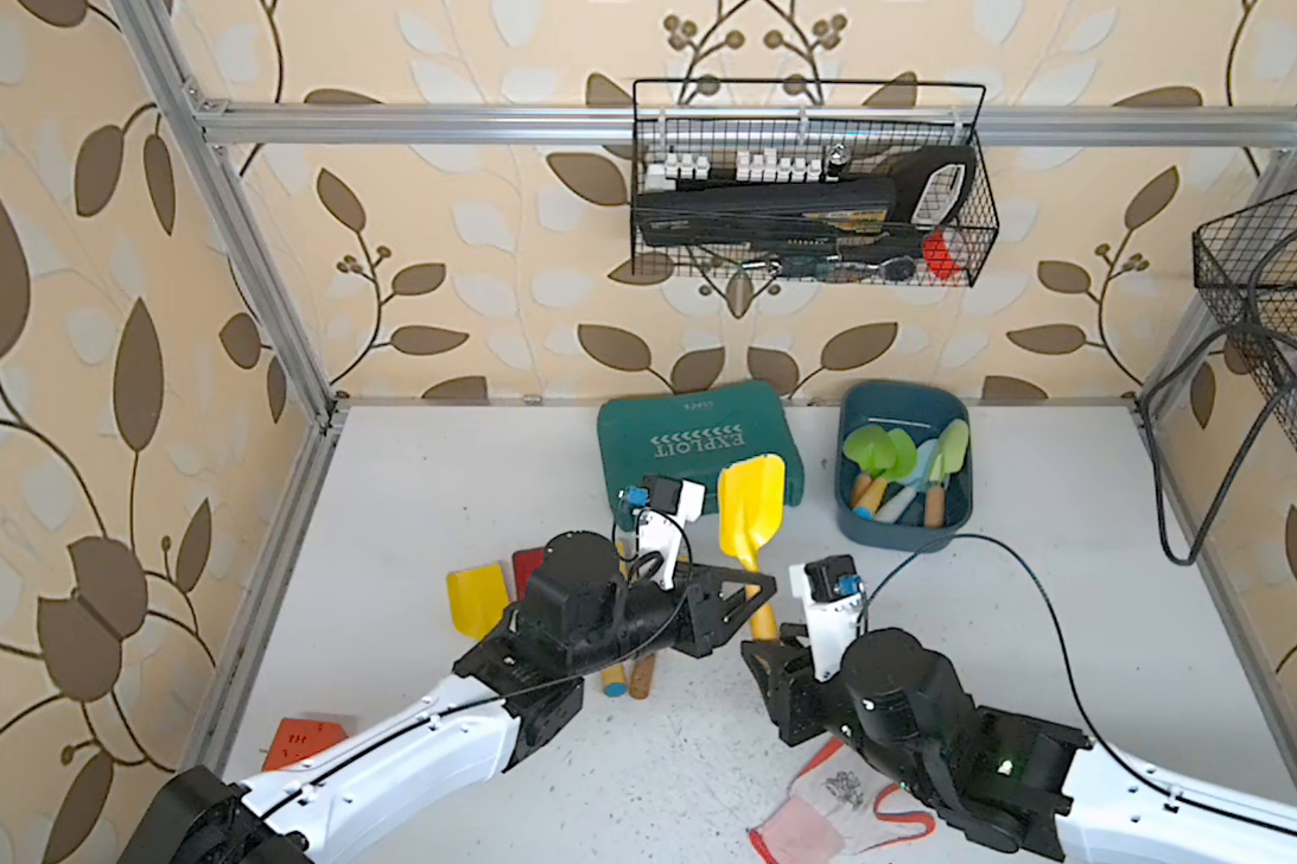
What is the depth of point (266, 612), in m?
1.050
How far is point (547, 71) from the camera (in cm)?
90.8
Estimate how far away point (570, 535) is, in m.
0.647
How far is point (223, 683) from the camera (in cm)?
101.6
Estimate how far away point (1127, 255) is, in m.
1.077
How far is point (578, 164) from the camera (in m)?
0.977
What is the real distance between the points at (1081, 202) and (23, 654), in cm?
115.6
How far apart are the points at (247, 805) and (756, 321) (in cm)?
87.1
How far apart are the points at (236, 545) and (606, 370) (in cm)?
52.3
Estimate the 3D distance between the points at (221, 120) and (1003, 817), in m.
0.986
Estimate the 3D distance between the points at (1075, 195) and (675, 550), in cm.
67.0
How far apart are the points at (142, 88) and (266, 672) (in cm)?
63.0
